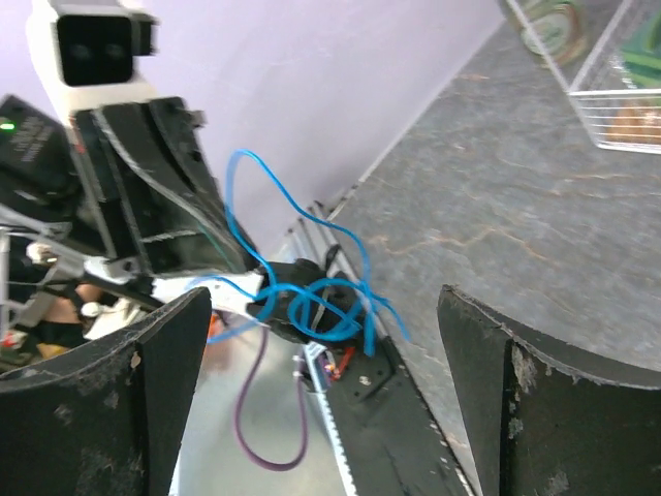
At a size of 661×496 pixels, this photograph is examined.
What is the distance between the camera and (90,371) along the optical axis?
0.255 feet

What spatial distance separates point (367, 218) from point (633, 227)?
1.162 feet

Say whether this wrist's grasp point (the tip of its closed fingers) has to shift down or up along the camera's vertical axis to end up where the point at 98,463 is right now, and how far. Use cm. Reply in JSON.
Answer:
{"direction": "down", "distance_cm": 2.3}

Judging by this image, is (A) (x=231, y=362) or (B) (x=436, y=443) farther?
(A) (x=231, y=362)

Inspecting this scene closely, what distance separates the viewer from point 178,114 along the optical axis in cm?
23.9

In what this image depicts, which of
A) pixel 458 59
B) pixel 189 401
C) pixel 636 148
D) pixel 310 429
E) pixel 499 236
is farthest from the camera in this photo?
pixel 458 59

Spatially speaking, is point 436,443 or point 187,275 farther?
point 436,443

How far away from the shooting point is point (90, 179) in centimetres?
22.3

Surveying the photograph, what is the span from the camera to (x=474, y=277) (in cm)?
43.9

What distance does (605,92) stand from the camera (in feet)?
1.097

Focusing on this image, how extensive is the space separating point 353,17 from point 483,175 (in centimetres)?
32.9

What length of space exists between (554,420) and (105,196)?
0.230m

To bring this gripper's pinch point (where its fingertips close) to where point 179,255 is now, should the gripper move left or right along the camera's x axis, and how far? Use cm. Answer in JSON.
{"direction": "left", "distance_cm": 8.1}

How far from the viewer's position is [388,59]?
66.6 centimetres

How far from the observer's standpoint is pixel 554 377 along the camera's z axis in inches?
2.98

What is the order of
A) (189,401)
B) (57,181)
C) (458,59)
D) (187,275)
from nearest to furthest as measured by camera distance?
1. (189,401)
2. (187,275)
3. (57,181)
4. (458,59)

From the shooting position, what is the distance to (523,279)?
1.300 feet

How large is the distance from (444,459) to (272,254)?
1.721ft

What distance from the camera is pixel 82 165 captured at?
223 millimetres

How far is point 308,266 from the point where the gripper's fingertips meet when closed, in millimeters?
319

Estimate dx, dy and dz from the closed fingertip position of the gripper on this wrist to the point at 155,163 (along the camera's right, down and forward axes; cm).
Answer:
(-9.0, -6.3, 6.5)

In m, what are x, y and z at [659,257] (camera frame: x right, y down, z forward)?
(0.265, 0.007, 0.320)

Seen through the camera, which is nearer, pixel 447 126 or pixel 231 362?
pixel 447 126

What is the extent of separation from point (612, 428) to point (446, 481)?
14.07 inches

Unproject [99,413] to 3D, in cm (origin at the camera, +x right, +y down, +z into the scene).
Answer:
(-4.4, 3.2, 7.7)

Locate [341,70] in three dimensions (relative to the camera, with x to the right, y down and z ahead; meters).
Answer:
(0.021, -0.290, 0.656)

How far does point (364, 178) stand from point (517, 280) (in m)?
0.352
